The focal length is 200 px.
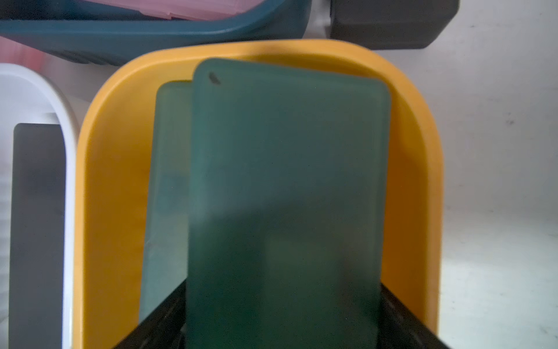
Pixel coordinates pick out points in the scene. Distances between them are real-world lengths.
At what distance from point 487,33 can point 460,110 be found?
4.9 centimetres

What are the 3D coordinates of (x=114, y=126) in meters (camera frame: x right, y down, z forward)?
(-0.084, -0.022, 0.099)

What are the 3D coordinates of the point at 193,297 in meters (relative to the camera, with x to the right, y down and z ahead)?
(-0.027, 0.037, 0.062)

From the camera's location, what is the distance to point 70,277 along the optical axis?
0.096 metres

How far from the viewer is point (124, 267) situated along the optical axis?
108 millimetres

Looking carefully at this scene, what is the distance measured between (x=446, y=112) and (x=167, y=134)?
171 mm

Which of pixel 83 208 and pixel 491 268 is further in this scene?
pixel 491 268

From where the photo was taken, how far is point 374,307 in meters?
0.068

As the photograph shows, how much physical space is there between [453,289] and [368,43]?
0.540 feet

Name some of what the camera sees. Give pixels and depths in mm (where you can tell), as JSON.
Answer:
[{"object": "green case", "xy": [286, 181]}, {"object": "yellow tub", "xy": [115, 181], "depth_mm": 104}]

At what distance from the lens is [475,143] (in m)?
0.128

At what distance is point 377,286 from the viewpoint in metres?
0.068

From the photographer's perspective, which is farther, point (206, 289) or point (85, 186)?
point (85, 186)

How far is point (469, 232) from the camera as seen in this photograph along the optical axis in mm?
130

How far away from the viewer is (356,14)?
11.5 cm

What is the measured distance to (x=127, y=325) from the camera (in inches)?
4.32

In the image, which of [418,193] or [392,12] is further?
[392,12]

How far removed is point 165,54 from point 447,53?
0.171m
